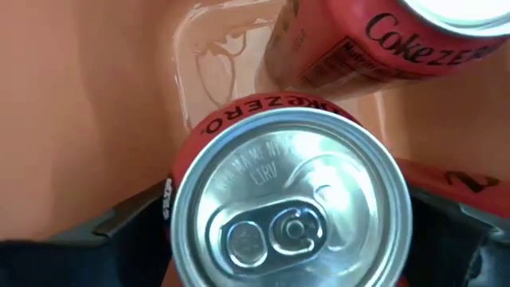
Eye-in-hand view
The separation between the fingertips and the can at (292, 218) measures 4.2 centimetres.
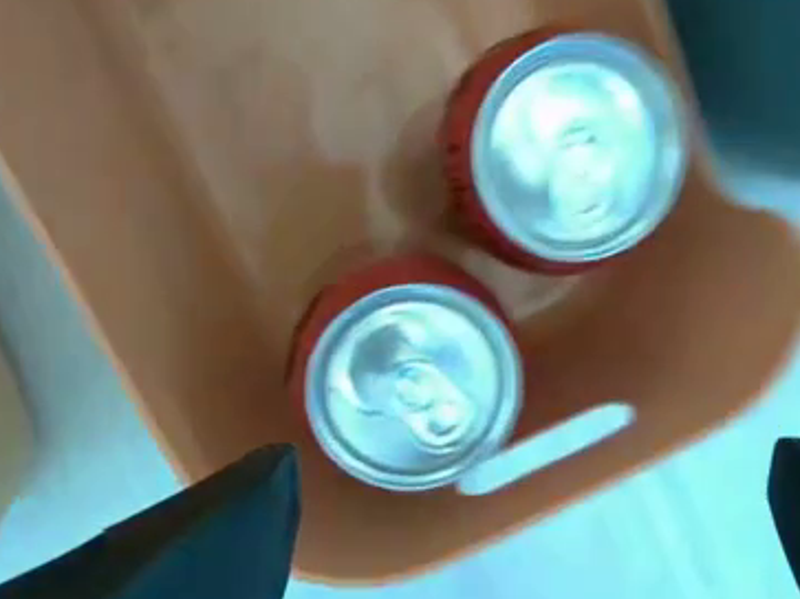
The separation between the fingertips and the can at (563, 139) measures 9.6 centimetres.
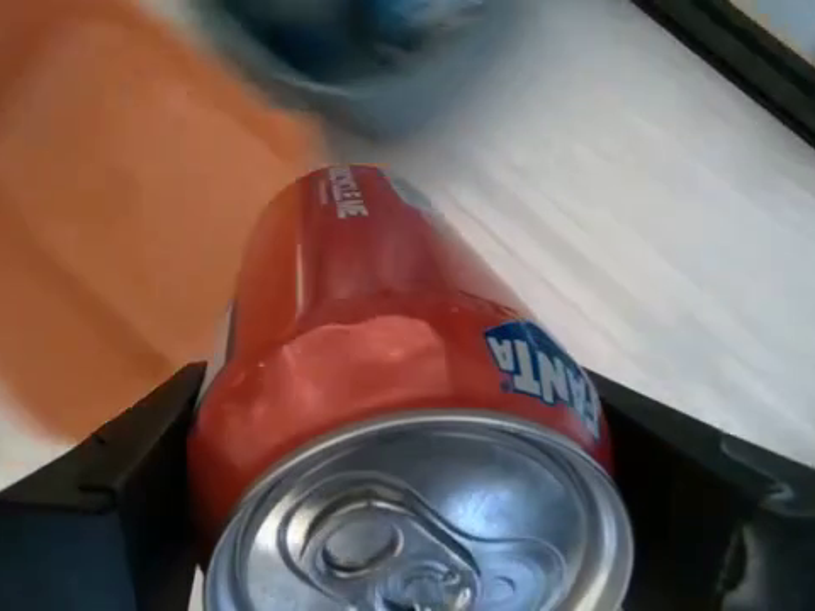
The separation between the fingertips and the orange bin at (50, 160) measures 36.4 centimetres.
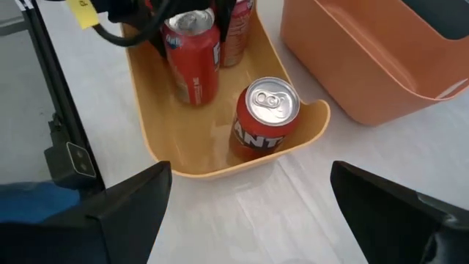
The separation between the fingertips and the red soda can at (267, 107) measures 13.1 centimetres.
